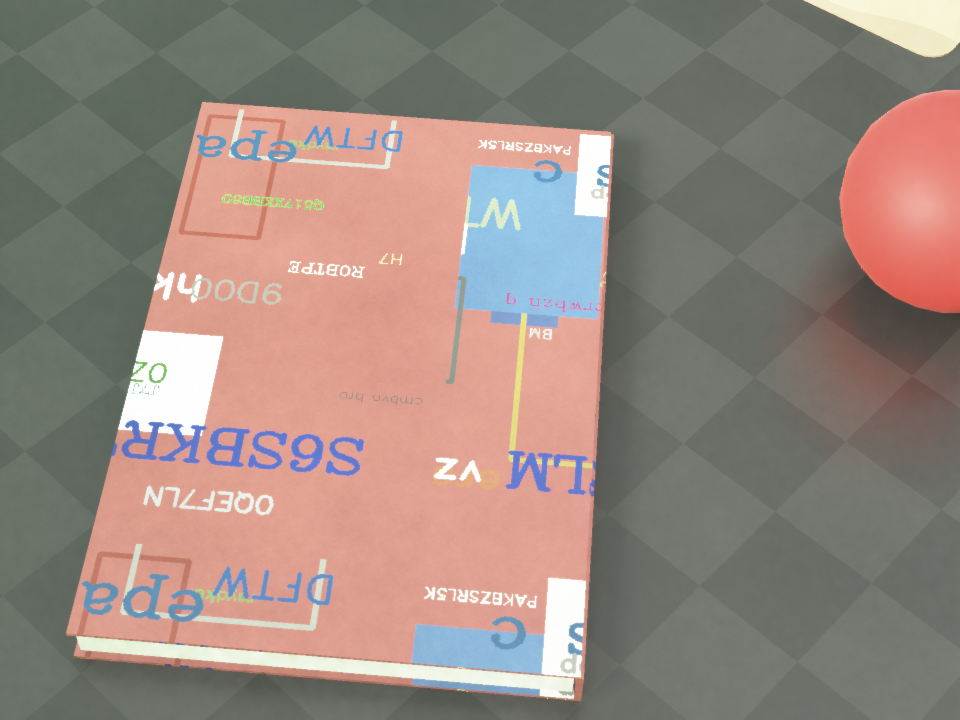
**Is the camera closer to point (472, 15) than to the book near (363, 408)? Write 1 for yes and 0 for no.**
0

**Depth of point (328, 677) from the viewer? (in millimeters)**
480

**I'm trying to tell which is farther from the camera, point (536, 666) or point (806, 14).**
point (806, 14)

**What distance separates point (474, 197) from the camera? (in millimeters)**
570

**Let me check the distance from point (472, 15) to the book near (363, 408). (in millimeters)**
188

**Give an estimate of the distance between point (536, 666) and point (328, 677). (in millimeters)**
57

